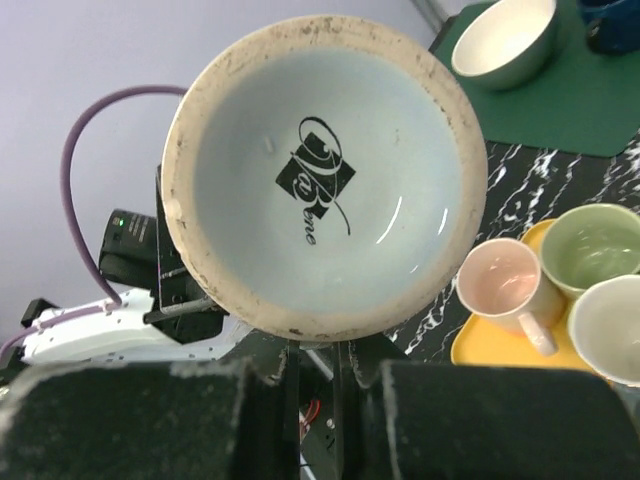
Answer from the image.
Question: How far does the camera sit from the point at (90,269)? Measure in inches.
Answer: 13.1in

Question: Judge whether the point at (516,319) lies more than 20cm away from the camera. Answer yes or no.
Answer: Yes

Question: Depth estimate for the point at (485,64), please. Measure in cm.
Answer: 64.5cm

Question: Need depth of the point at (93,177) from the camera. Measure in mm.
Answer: 655mm

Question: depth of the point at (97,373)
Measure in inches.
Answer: 1.3in

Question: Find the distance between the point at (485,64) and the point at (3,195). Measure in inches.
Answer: 31.7in

